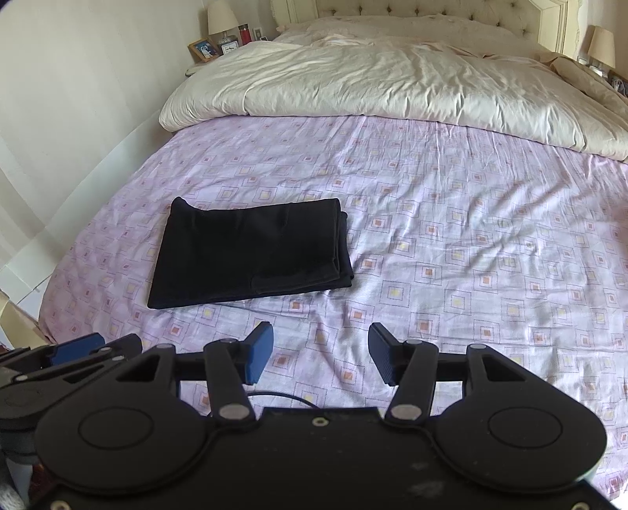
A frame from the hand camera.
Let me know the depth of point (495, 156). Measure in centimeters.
Depth: 56.0 centimeters.
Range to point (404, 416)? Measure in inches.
It's 2.2 inches away.
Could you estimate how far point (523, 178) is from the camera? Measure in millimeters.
507 millimeters.
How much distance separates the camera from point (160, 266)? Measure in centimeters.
Roughly 44.5 centimeters.
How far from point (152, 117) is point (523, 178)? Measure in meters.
About 1.834 meters, straight-line.
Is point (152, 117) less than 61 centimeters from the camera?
no
